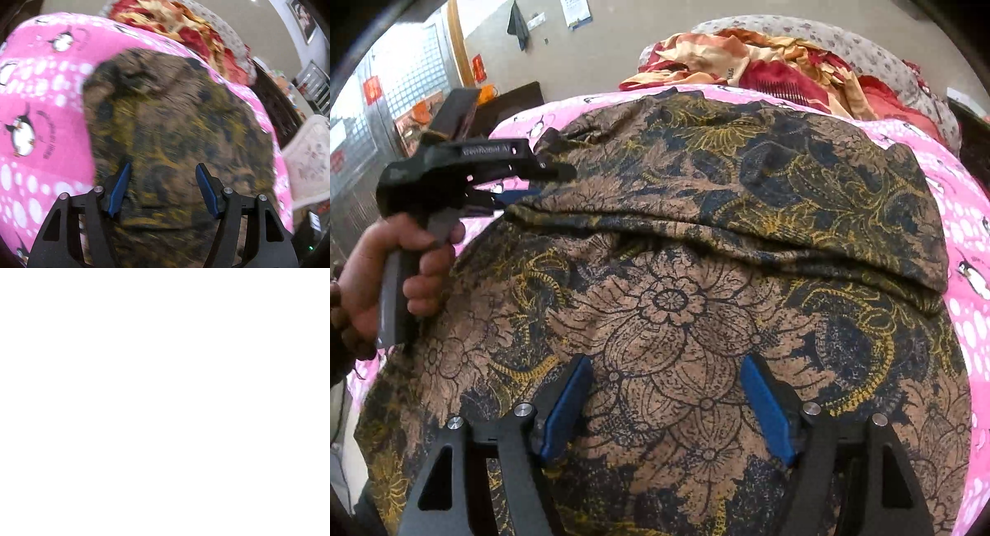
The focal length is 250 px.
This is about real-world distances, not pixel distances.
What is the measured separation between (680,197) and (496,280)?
0.484 ft

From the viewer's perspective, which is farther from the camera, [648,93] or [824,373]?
[648,93]

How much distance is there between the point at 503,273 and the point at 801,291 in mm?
199

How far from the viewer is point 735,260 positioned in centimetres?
13.8

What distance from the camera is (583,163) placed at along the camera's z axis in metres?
0.242

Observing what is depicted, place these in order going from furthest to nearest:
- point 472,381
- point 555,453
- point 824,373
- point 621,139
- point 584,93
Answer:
1. point 584,93
2. point 621,139
3. point 472,381
4. point 824,373
5. point 555,453

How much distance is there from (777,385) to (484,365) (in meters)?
0.152

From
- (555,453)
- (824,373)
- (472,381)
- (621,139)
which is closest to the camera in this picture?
(555,453)

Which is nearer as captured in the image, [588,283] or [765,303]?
[765,303]

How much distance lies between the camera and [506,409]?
99 mm

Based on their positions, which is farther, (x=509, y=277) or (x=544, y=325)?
(x=509, y=277)

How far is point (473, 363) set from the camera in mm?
122

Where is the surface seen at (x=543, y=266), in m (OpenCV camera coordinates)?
(-0.078, -0.017, 0.154)

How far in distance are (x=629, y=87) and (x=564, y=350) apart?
0.510m

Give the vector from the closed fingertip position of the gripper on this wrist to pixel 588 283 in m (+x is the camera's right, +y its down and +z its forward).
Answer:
(-0.043, -0.042, 0.013)

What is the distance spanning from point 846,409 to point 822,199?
0.453ft

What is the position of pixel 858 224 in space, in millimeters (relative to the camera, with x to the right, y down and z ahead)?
(133, -46, 131)

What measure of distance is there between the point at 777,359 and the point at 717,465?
0.051m

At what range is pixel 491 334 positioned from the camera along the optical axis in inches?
5.27

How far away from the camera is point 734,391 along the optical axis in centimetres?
9.7

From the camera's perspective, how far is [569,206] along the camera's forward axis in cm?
18.7

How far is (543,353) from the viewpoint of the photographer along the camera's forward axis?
11.7cm

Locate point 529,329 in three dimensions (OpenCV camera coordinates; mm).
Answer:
(-74, 21, 129)

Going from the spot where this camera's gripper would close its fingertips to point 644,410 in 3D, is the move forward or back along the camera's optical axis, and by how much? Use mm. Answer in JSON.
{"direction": "back", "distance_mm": 35}

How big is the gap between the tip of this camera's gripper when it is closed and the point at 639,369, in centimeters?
2.5

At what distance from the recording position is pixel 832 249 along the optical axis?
119mm

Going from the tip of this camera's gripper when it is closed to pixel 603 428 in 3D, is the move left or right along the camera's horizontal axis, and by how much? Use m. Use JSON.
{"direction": "left", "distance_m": 0.024}
